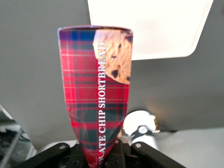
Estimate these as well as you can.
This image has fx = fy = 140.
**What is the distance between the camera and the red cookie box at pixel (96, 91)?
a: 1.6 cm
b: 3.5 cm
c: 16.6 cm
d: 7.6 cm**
d: 7.6 cm

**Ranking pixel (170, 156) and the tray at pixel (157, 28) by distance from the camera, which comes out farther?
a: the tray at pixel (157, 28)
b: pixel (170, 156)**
b: pixel (170, 156)

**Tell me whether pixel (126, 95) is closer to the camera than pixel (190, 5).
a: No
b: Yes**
b: Yes

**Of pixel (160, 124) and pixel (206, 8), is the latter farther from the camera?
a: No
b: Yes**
a: No

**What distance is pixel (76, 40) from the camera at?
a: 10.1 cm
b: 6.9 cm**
b: 6.9 cm

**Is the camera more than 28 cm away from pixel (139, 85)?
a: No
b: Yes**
b: Yes

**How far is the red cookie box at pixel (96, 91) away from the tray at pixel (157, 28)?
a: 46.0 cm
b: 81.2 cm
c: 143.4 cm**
a: 46.0 cm

